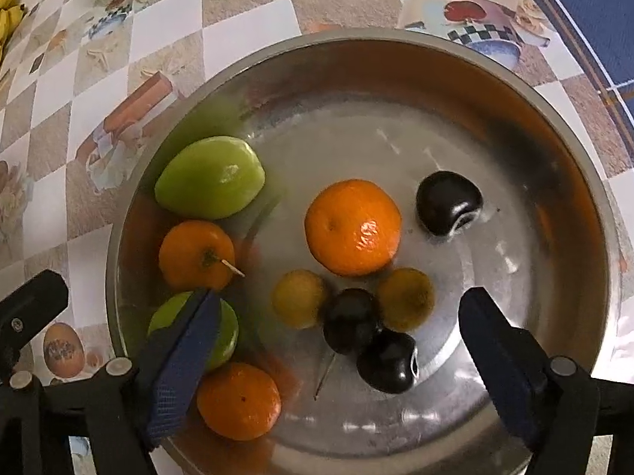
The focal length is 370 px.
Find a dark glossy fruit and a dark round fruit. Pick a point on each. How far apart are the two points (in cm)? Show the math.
Dark glossy fruit: at (387, 363), depth ~ 13.4 cm
Dark round fruit: at (447, 197), depth ~ 14.6 cm
Offset across the image ~ 7.0 cm
Depth offset = 14.6 - 13.4 = 1.2 cm
Distance = sqrt(offset across the image**2 + depth offset**2) = sqrt(7.0**2 + 1.2**2) = 7.1 cm
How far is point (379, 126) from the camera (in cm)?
18.1
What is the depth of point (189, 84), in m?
0.215
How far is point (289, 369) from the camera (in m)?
0.158
